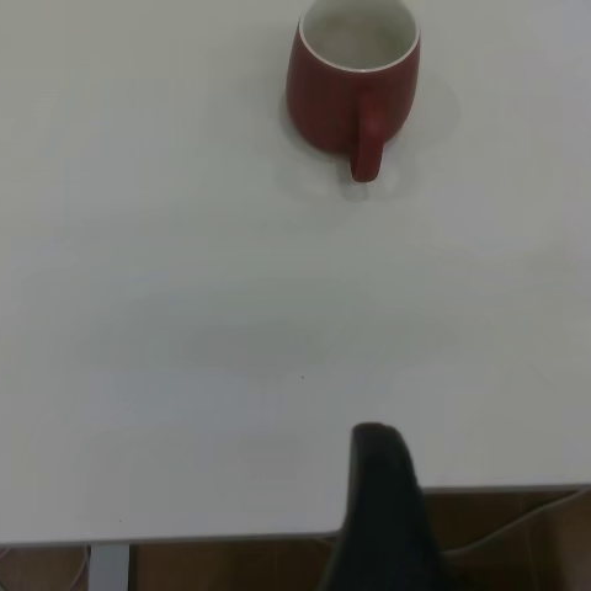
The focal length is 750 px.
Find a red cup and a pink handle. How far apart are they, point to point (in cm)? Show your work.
Red cup: pixel (355, 52), depth ≈ 54.0 cm
Pink handle: pixel (366, 159), depth ≈ 51.4 cm
Offset across the image ≈ 8.1 cm
Depth offset = 54.0 − 51.4 = 2.6 cm
Distance = √(offset across the image² + depth offset²) = √(8.1² + 2.6²) = 8.5 cm
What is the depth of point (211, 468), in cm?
46.0
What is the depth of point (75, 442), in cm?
46.6
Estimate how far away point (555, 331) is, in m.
0.497
